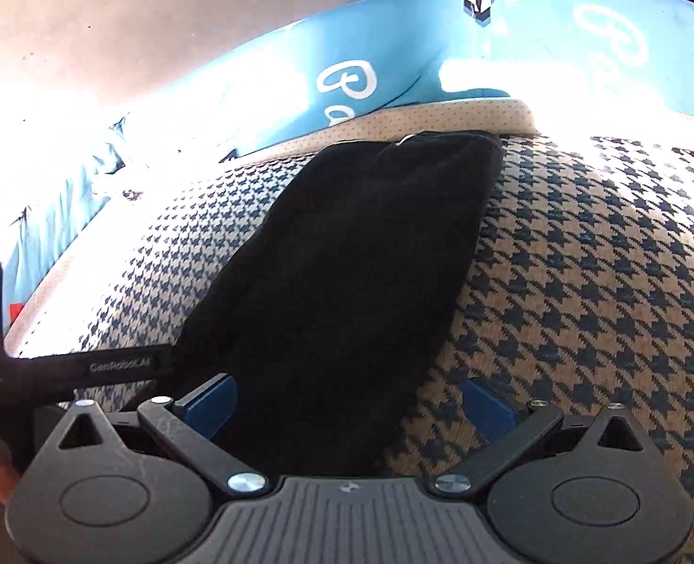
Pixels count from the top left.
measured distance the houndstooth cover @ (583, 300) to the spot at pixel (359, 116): 32 cm
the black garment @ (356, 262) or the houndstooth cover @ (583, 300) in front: the houndstooth cover
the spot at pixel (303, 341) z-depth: 22 cm
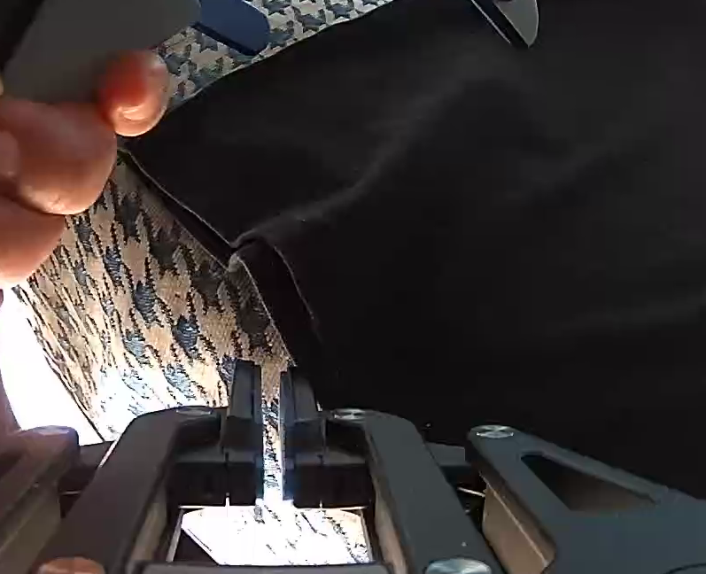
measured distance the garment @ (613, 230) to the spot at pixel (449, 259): 5 cm
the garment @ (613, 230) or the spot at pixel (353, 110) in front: the garment @ (613, 230)
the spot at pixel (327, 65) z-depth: 24 cm
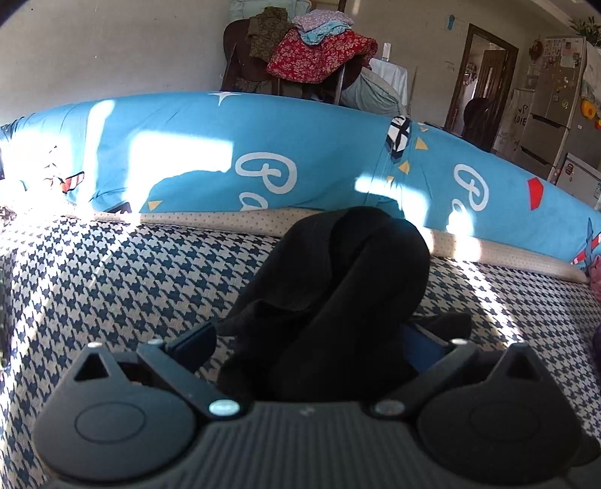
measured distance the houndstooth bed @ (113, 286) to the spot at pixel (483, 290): 48 cm
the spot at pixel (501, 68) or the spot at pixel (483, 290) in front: the spot at pixel (483, 290)
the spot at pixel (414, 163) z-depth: 36 cm
